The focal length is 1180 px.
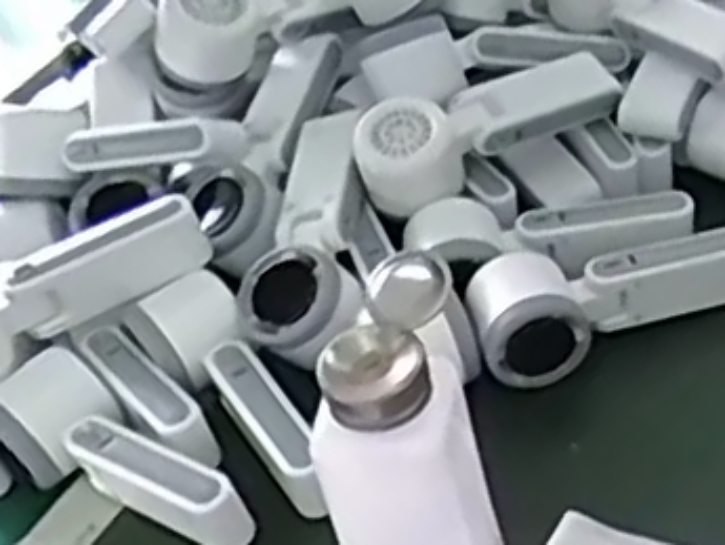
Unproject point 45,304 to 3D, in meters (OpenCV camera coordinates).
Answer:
(-0.163, 0.017, 0.671)

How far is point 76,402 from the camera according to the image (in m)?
0.644

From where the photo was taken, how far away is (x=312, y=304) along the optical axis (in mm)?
646

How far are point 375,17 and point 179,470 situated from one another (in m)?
0.324

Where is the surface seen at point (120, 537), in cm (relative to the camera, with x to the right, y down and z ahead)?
(-11.7, 13.2, 62.3)

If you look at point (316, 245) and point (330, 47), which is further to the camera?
point (330, 47)

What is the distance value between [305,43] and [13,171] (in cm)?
19.3

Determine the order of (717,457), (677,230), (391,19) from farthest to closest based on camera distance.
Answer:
(391,19) → (677,230) → (717,457)

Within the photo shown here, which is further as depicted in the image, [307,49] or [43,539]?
[307,49]

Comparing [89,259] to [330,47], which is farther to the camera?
[330,47]

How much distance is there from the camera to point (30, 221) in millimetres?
771

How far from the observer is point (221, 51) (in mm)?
749

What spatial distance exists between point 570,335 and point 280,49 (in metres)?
0.294

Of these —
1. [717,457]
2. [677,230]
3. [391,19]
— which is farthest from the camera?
[391,19]

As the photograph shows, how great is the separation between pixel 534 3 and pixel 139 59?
26.3 centimetres

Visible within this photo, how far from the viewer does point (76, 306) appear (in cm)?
67.4

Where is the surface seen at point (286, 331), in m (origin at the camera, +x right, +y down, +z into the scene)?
(-0.038, 0.031, 0.645)

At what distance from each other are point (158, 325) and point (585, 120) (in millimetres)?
284

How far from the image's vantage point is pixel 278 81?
776 mm

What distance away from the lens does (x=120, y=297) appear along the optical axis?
676mm

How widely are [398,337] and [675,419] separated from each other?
8.50 inches

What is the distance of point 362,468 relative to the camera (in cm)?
46.6

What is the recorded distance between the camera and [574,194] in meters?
0.741
